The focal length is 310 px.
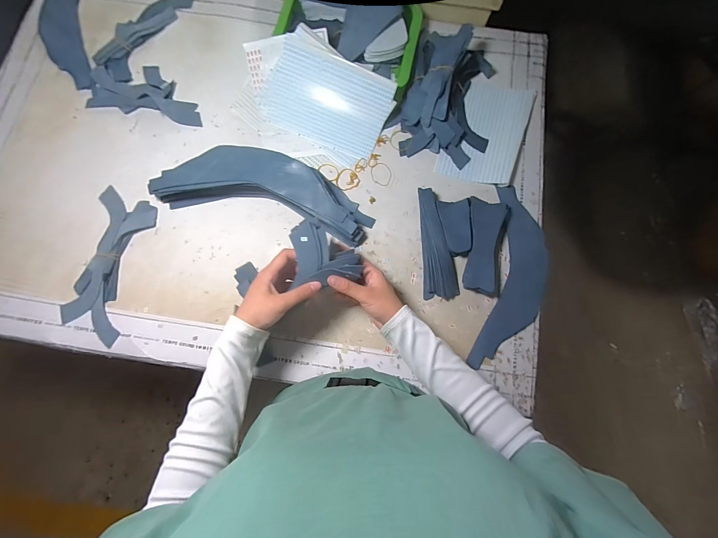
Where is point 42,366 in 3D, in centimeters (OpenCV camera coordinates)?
(-153.6, 47.4, 148.1)

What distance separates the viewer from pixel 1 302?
0.47 m

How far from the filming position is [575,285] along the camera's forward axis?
52.27 inches

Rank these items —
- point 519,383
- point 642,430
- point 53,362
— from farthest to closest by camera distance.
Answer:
point 53,362 → point 642,430 → point 519,383

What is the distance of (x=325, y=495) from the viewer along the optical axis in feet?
0.58

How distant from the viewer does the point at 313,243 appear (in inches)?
15.04

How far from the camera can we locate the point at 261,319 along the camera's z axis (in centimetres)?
36.5

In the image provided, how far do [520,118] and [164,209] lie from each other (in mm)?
651

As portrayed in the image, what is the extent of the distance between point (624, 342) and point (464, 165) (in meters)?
1.39

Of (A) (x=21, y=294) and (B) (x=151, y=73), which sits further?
(B) (x=151, y=73)

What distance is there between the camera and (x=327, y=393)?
335mm

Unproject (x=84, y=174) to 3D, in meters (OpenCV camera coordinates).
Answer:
(-0.471, -0.162, 0.524)

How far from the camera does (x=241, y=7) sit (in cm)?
60.9

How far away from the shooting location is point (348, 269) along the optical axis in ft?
1.33

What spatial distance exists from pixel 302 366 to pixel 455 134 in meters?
0.47

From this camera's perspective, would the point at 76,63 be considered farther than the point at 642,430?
No

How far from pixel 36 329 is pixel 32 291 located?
6.2cm

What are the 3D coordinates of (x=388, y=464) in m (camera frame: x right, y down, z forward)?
(0.019, 0.126, 0.196)

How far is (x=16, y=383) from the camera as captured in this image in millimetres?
1437

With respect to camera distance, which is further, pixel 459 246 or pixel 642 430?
pixel 642 430

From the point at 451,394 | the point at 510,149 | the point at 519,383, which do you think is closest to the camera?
the point at 451,394

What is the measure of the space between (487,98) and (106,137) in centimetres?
69.6

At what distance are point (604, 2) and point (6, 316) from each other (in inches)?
96.33
